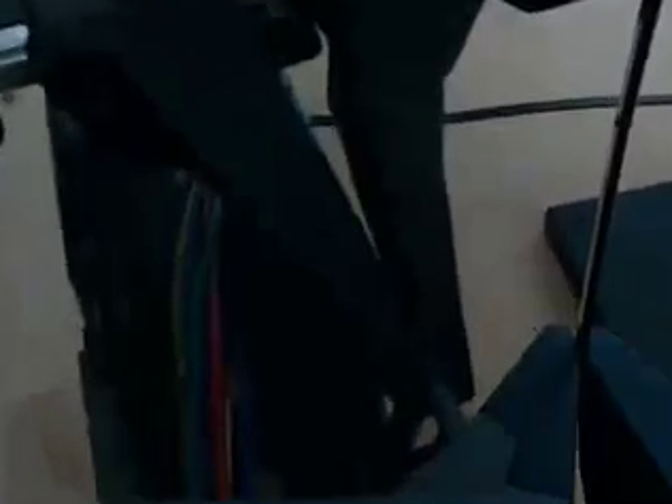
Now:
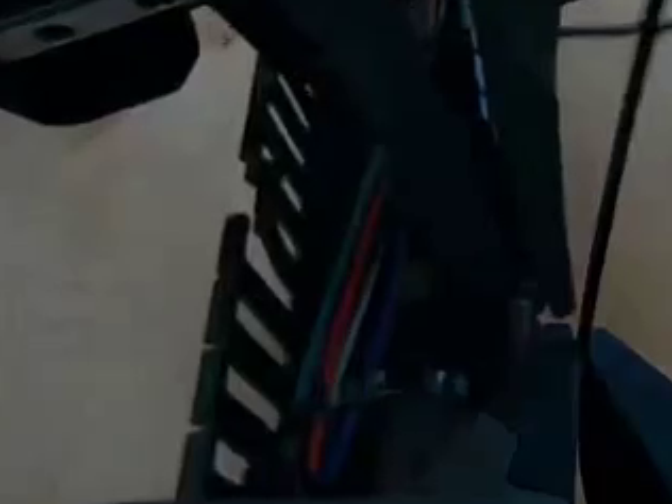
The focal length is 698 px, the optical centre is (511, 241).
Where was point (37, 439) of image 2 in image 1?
out of view
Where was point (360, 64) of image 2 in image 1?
moved
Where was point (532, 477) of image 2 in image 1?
on the gripper
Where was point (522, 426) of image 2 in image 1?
on the gripper
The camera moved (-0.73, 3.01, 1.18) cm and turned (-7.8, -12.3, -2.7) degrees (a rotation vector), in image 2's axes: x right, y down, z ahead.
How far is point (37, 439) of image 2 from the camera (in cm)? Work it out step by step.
Same point in image 1: out of view, so can't triangulate
Depth ≈ 14.7 cm
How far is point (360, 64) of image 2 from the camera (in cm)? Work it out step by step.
Same point in image 1: it moved, so can't triangulate
Depth ≈ 10.5 cm
